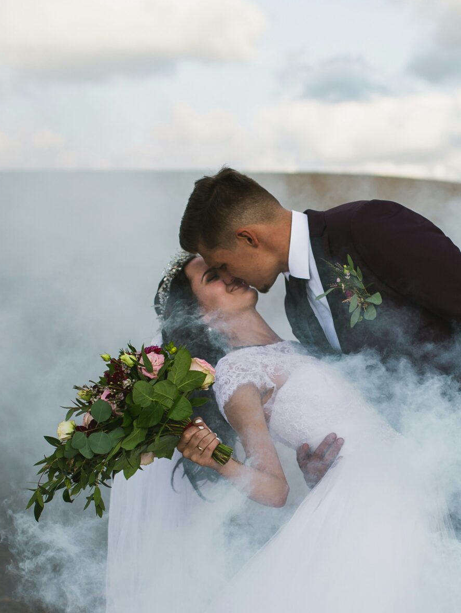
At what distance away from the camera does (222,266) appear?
9.50ft

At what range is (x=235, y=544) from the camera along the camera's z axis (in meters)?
3.16

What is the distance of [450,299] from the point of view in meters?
2.62

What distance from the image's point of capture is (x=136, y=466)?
259cm

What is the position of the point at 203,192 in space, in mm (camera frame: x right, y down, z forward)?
(-87, -388, 2875)

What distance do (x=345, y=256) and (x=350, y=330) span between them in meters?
0.26

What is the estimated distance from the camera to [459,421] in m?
2.78

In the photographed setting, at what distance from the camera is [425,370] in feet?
9.06

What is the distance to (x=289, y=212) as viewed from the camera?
9.61 ft

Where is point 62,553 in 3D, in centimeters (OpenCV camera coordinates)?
(-118, 175, 574)

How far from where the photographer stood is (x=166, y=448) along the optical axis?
2.58m

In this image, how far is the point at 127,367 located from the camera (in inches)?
103

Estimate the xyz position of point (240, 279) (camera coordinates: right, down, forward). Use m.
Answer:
(0.04, -0.09, 2.92)

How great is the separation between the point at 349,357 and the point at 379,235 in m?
0.44

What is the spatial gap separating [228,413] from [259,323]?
0.42m

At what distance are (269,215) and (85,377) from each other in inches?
205

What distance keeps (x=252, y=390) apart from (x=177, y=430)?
28cm

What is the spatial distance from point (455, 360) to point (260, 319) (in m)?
0.73
